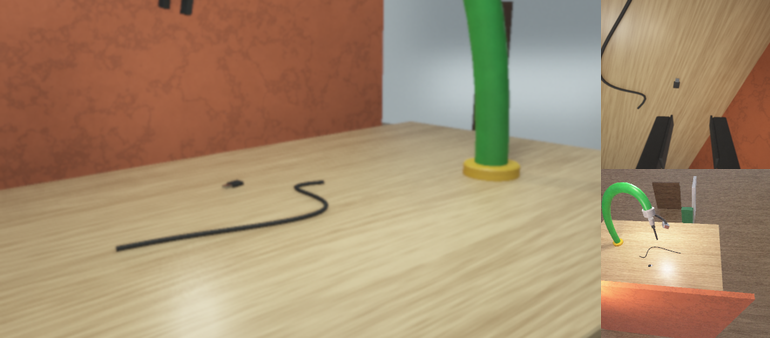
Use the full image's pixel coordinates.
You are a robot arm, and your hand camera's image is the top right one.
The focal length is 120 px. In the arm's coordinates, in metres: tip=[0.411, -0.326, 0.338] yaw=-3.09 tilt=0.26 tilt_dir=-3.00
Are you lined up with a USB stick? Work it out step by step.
USB stick: pixel (676, 83)
Spot straight below the gripper: (669, 47)
Error right in the picture ≈ 0.009 m
Error up in the picture ≈ -0.108 m
Picture right, in the arm's axes = (cos(yaw), sin(yaw)) = (cos(-3.09), sin(-3.09)) = (-0.999, -0.052)
Picture up, in the arm's axes = (-sin(yaw), cos(yaw)) = (0.052, -0.999)
Move = error right × picture right + error up × picture up = 0.009 × (-0.999, -0.052) + (-0.108) × (0.052, -0.999) = (-0.015, 0.107) m
New position = tip + move = (0.411, -0.326) + (-0.015, 0.107) = (0.396, -0.219) m
Distance to move = √((-0.015)² + 0.107²) = 0.108 m
Lined up (within 0.02 m)? 0.108 ≥ 0.02, so no
